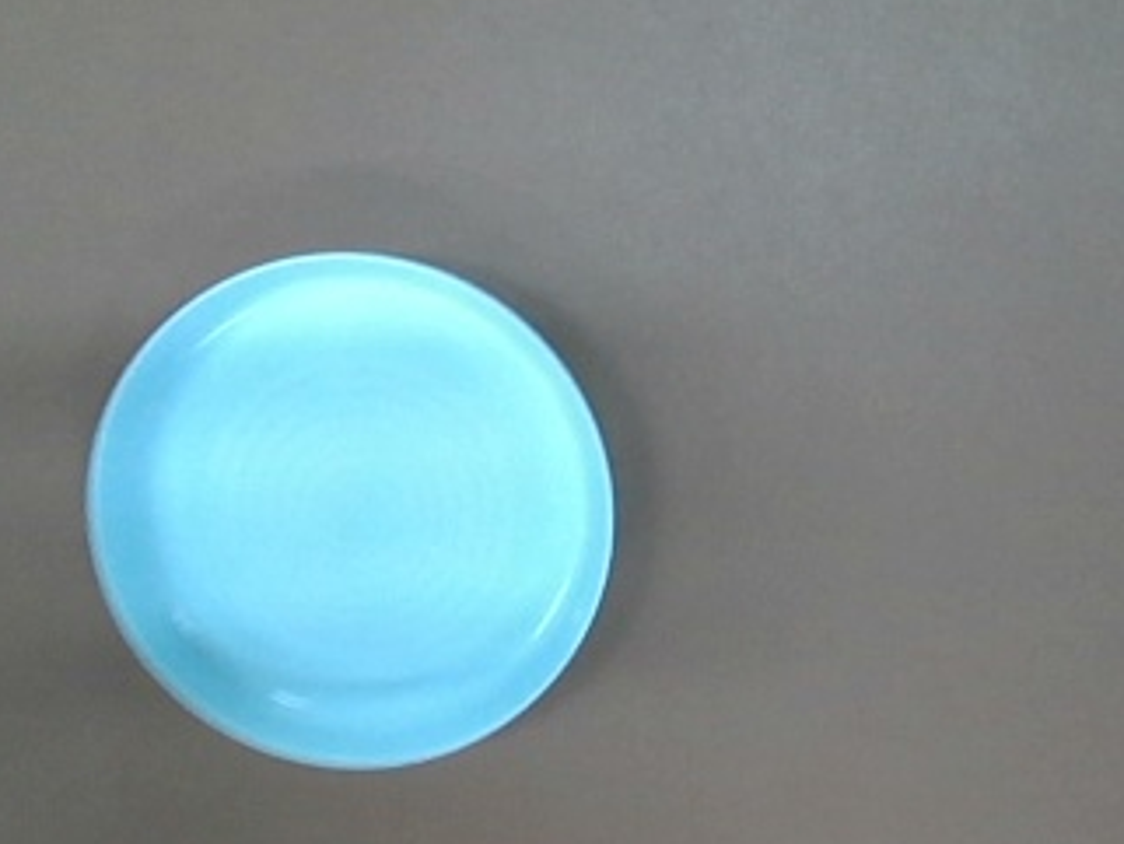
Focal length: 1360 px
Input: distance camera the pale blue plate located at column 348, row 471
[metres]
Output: Close to 0.491 metres.
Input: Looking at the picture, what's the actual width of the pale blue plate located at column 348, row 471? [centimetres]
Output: Probably around 18.6 centimetres.
